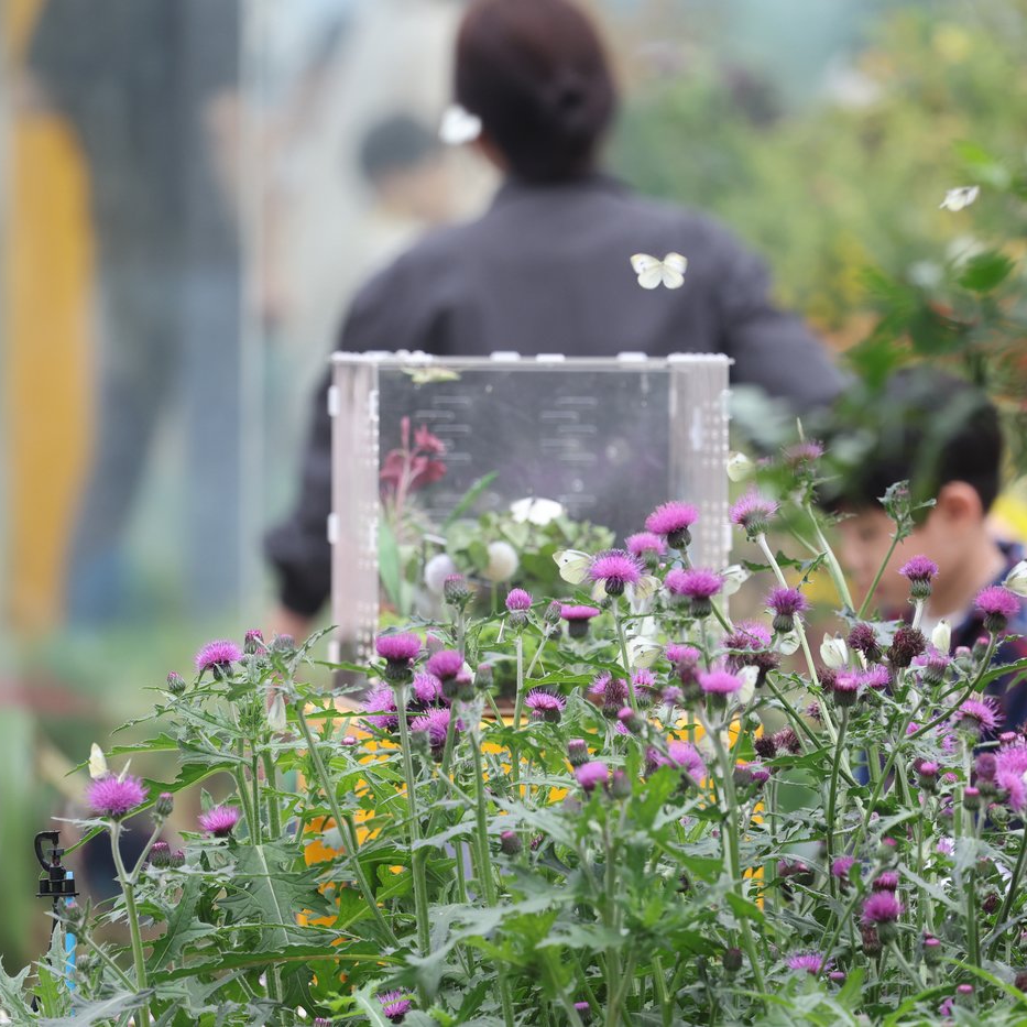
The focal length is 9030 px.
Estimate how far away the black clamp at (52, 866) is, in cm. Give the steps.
Edge pixels: (47, 830), (59, 903)
Actual span ≈ 4.5 cm
Apparent span = √((59 − 47)² + (903 − 830)²) = 74 px
Depth = focal length × actual span / apparent span = 9030 × 4.5 / 74 = 549.1 cm
